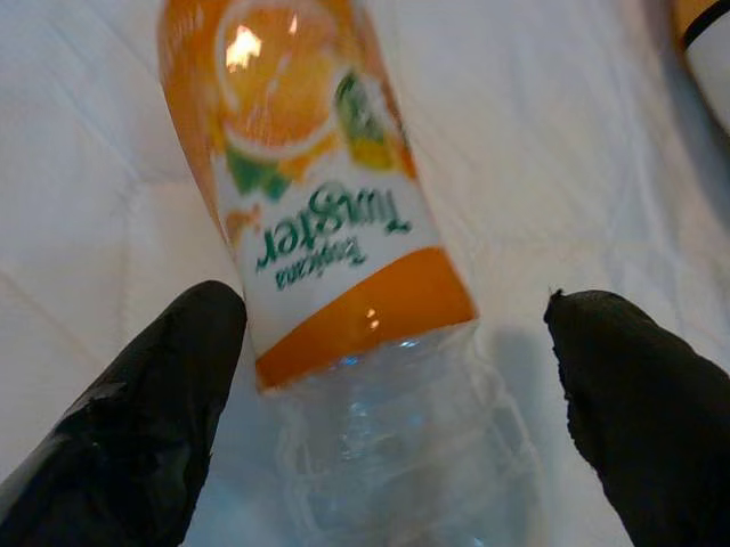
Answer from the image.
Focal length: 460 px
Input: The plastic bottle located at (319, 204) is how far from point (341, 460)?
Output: 6.4 cm
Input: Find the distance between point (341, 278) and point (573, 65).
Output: 17.1 cm
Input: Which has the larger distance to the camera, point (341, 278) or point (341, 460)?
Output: point (341, 460)
